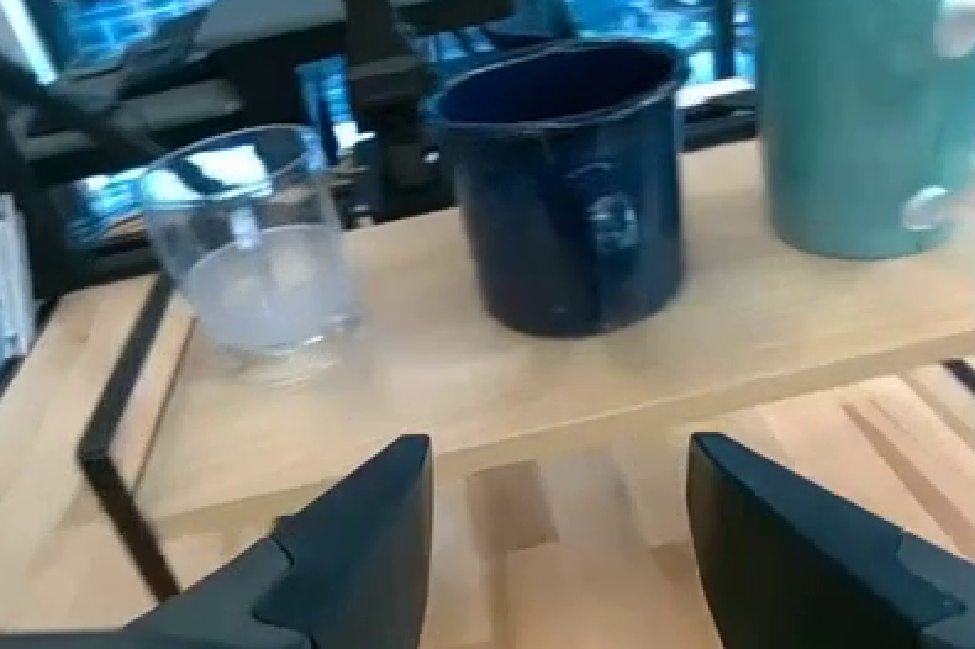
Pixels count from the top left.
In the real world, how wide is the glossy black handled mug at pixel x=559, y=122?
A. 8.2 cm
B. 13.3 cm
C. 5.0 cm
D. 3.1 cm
A.

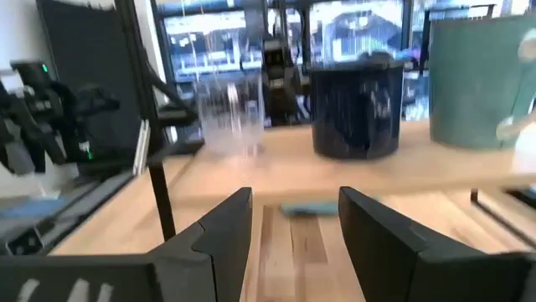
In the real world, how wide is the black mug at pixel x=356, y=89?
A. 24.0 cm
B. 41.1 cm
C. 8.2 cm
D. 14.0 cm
C.

